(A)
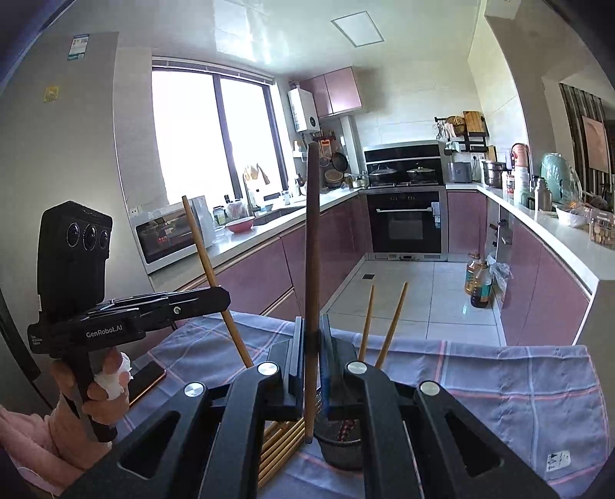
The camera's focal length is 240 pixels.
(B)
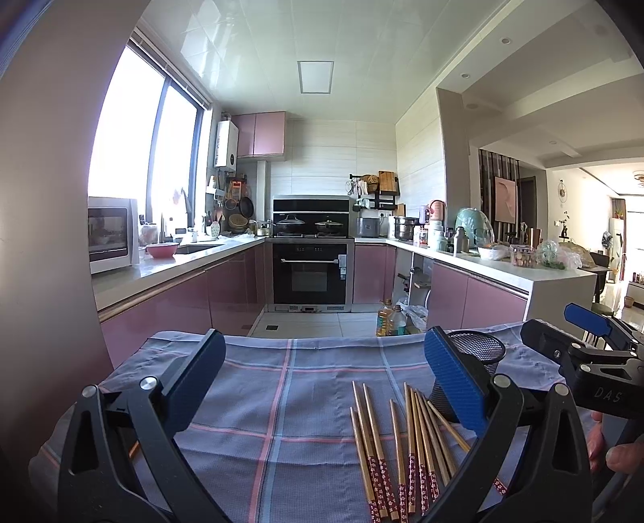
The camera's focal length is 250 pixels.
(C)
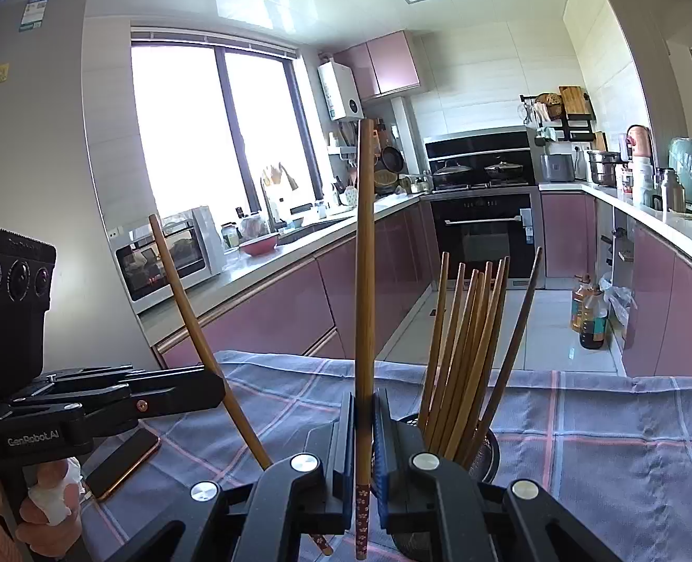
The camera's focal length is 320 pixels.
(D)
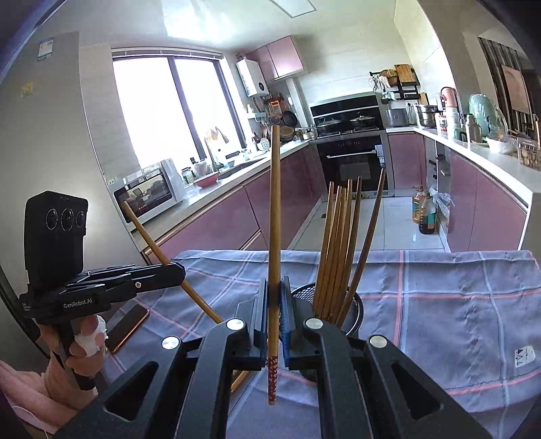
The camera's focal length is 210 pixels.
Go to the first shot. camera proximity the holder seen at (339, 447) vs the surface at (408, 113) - the holder seen at (339, 447)
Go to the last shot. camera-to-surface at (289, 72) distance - 202 centimetres
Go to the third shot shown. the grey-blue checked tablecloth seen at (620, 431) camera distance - 20 centimetres
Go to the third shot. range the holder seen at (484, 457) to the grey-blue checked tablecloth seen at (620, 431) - 19 centimetres
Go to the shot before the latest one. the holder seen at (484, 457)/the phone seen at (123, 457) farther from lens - the phone
